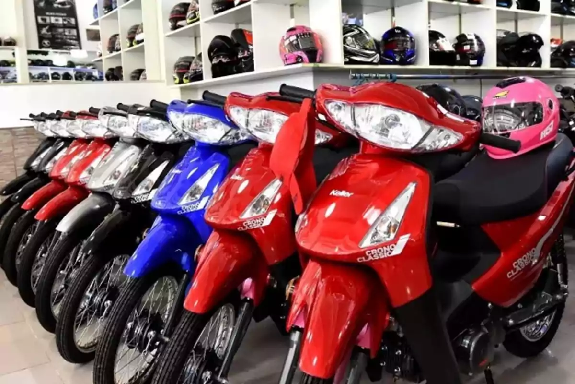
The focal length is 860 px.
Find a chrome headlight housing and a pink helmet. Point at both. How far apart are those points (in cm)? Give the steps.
Chrome headlight housing: at (391, 126), depth ≈ 239.6 cm
Pink helmet: at (521, 114), depth ≈ 299.4 cm
Gap in the image plane ≈ 53.3 cm
Depth gap = 299.4 − 239.6 = 59.8 cm
Total distance = √(gap in the image plane² + depth gap²) = √(53.3² + 59.8²) = 80.1 cm
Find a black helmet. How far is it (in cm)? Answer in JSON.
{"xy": [445, 97], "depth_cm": 315.7}
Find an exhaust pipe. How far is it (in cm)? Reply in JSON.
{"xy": [534, 310], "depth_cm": 305.3}
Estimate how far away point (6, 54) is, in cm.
642.9
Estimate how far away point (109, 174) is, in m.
3.574
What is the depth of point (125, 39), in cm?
670.2
